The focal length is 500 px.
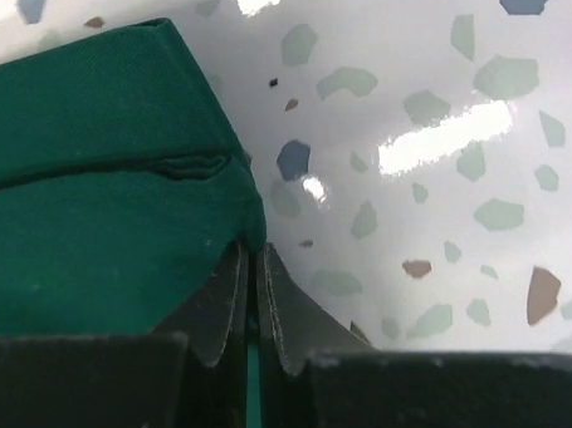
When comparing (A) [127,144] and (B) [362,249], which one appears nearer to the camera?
(A) [127,144]

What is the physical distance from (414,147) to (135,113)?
0.098m

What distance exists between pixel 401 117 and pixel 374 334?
9.5cm

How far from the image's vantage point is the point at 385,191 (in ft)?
0.602

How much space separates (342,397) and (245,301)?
6.5 cm

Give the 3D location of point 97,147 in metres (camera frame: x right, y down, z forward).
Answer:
(-0.067, -0.024, 0.171)

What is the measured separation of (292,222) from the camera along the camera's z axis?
0.191m

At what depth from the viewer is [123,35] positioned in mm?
156

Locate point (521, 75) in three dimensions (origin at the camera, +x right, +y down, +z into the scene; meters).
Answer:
(0.077, -0.045, 0.163)

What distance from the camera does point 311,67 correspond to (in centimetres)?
16.4

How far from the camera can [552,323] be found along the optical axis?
0.207m

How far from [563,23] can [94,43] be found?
15.0 centimetres

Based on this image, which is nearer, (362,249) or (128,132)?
(128,132)

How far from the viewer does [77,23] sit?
0.160 meters

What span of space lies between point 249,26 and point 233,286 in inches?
3.70

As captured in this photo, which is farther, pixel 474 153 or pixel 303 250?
pixel 303 250

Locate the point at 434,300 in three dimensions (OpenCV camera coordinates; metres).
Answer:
(0.060, 0.035, 0.205)

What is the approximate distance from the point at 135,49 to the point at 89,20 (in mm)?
19

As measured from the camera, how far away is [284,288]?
10.4cm

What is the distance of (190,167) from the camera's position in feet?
0.567

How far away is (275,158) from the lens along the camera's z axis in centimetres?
17.9
